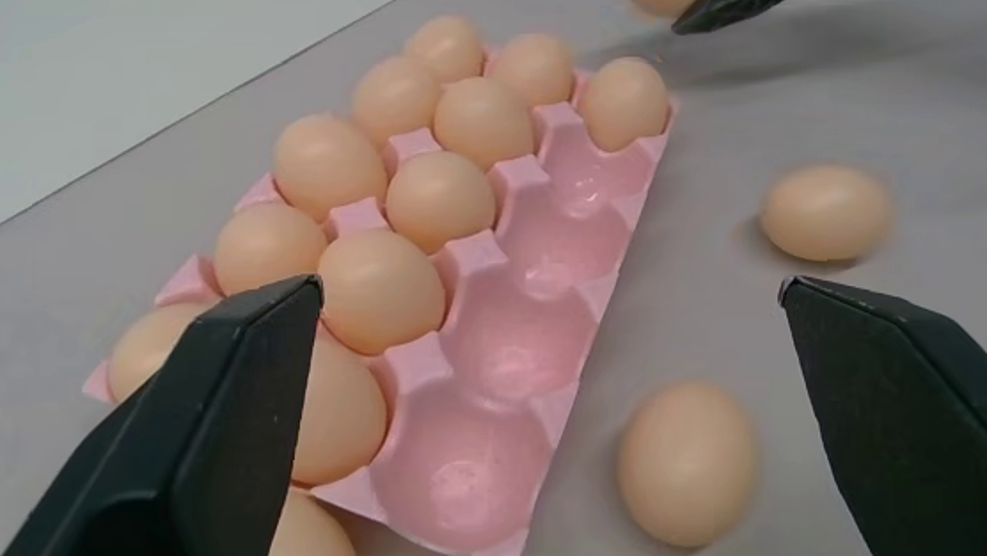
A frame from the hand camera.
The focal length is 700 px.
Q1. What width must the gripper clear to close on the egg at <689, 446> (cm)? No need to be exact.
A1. Approx. 4 cm

